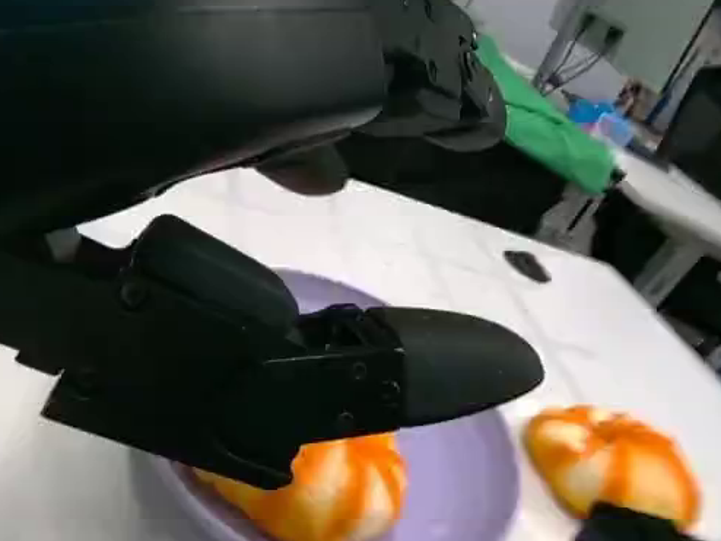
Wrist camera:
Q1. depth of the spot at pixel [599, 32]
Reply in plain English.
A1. The camera is separated from the spot at pixel [599, 32] by 1.365 metres.

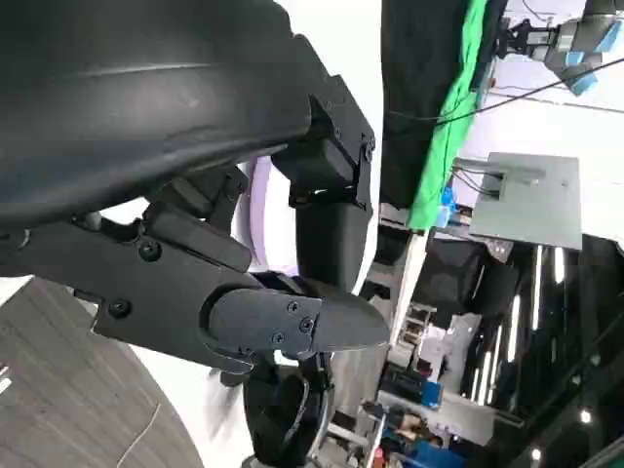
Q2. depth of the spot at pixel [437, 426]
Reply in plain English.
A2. The camera is separated from the spot at pixel [437, 426] by 5.041 metres.

